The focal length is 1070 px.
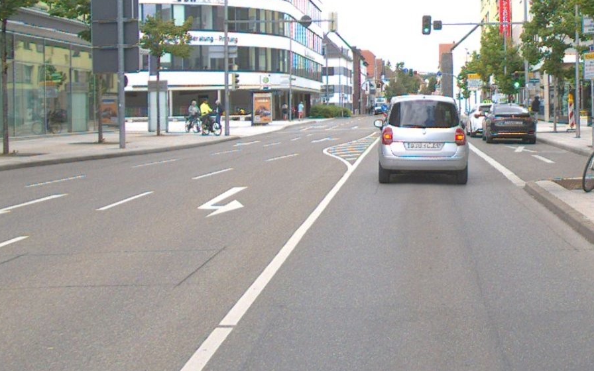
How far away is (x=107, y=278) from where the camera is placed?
9.70m

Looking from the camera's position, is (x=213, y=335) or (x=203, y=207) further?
(x=203, y=207)

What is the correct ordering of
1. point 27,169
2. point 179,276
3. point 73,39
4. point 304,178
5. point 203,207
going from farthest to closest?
point 73,39 → point 27,169 → point 304,178 → point 203,207 → point 179,276

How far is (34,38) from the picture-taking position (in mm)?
47314

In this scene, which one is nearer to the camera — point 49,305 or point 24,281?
point 49,305

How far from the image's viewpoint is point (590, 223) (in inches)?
479

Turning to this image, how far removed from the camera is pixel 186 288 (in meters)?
8.91

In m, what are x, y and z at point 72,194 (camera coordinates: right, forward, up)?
(-4.01, 20.13, -0.13)

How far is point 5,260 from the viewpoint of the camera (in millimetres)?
11189

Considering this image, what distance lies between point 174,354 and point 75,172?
21.4 meters

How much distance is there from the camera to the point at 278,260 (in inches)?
405

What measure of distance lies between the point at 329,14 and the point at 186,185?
36.3m

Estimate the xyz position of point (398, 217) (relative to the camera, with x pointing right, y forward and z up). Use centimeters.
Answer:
(131, 1388, -40)

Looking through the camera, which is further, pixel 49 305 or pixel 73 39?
pixel 73 39

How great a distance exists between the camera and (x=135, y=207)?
53.9ft

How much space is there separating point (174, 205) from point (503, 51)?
5201cm

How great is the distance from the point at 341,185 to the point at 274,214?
15.7ft

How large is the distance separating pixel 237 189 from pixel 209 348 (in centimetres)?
1231

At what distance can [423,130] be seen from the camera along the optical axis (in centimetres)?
1867

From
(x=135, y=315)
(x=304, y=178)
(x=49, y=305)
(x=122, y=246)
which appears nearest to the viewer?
(x=135, y=315)

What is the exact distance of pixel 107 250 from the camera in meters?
11.5

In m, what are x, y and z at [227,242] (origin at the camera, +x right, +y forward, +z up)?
(-0.73, 11.68, -0.57)

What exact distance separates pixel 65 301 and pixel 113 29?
31.2m
